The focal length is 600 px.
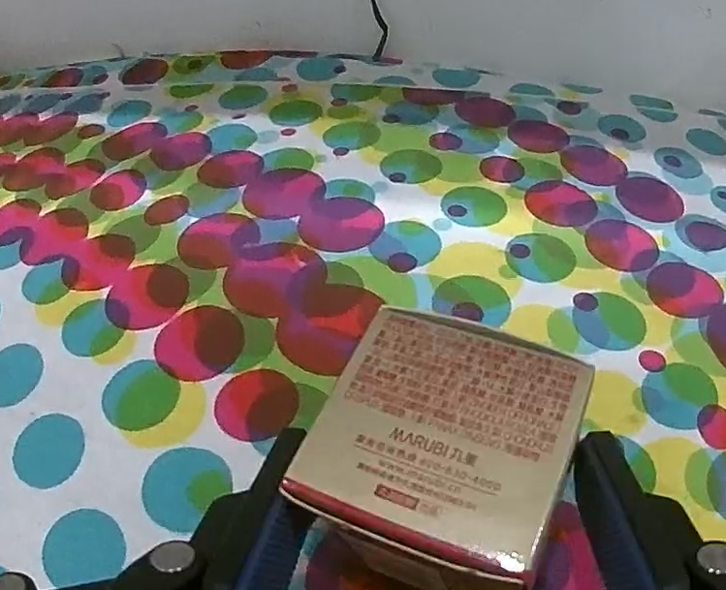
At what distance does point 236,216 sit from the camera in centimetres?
21.7

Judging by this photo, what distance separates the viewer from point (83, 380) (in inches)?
6.58

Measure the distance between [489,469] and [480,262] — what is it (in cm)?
11.4

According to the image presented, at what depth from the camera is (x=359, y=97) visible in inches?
10.83

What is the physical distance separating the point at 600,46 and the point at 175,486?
0.915 ft

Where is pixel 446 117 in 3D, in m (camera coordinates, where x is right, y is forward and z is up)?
(0.037, 0.261, 0.081)

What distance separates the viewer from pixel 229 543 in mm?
83

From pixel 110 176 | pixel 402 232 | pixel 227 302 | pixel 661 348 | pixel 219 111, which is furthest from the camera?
pixel 219 111

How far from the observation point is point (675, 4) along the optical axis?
0.245 metres

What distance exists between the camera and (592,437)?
0.103 m

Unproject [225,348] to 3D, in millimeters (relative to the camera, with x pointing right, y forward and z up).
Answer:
(-41, 175, -16)

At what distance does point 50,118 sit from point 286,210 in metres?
0.169

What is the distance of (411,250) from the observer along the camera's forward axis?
0.661 ft

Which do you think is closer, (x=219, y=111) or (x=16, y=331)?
(x=16, y=331)

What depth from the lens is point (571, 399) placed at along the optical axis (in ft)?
0.314

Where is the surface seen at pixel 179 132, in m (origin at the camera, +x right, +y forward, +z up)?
(-0.087, 0.261, 0.074)

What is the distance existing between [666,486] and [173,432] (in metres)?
0.133

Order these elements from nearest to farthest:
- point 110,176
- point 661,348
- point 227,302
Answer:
point 661,348 < point 227,302 < point 110,176

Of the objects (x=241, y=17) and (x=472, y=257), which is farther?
(x=241, y=17)

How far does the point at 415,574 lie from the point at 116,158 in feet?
0.721

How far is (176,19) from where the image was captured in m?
0.306

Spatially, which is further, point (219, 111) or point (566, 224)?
point (219, 111)

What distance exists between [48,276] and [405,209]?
0.444 feet
